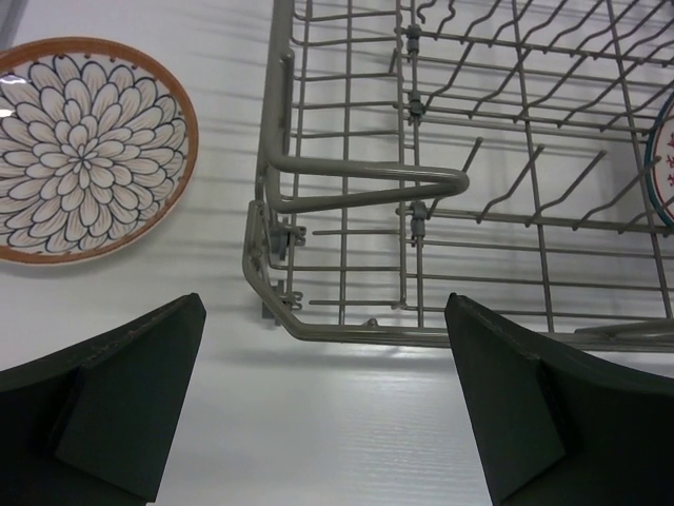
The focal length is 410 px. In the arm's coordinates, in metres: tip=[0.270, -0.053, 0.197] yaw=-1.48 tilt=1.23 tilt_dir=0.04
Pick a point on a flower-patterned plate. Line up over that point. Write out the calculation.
Flower-patterned plate: at (79, 153)
Where the gripper would land: (312, 330)
Offset right in the picture ≈ -0.195 m
Offset up in the picture ≈ 0.172 m
Picture right, in the arm's axes = (cos(yaw), sin(yaw)) = (cos(-1.48), sin(-1.48)) = (0.091, -0.996)
Picture up, in the arm's axes = (-sin(yaw), cos(yaw)) = (0.996, 0.091)
Move = offset right · picture right + offset up · picture up = -0.195 · (0.091, -0.996) + 0.172 · (0.996, 0.091) = (0.154, 0.210) m
Target = tip + move = (0.270, -0.053) + (0.154, 0.210) = (0.424, 0.157) m
Distance to move = √(0.154² + 0.210²) = 0.260 m
Lined up before moving (within 0.02 m)? 0.260 ≥ 0.02, so no
